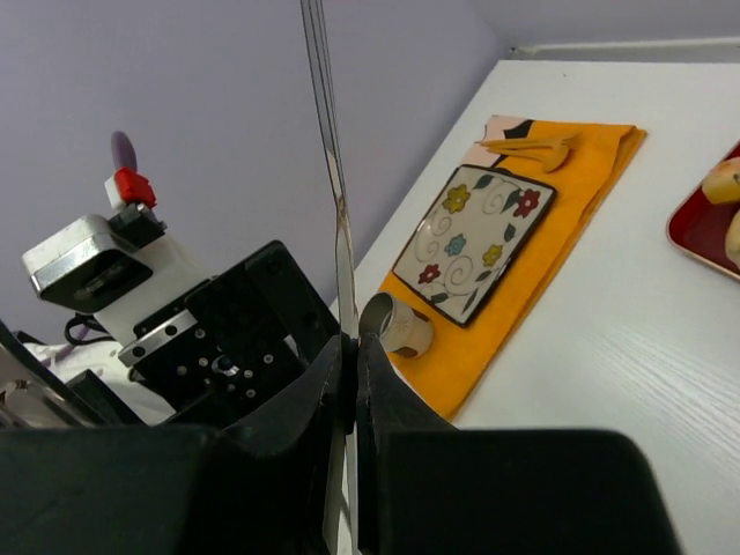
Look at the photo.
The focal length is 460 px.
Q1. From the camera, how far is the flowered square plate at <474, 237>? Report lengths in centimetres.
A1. 63.9

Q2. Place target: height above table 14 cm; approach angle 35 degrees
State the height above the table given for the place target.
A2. The place target's height above the table is 14 cm.

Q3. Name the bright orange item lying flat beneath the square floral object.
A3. A folded cloth

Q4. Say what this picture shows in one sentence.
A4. A robot gripper is held over a white table set with an orange cloth, a flowered square plate, a cup and yellow-orange utensils.

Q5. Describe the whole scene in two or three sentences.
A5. A white table stands against a pale wall, with an orange cloth holding a square floral plate, some yellow-orange utensils and a cup lying on its side. A red tray with yellowish items is partly visible at the right edge. Black gripper fingers fill the bottom of the view, and another piece of robotic equipment is at the left.

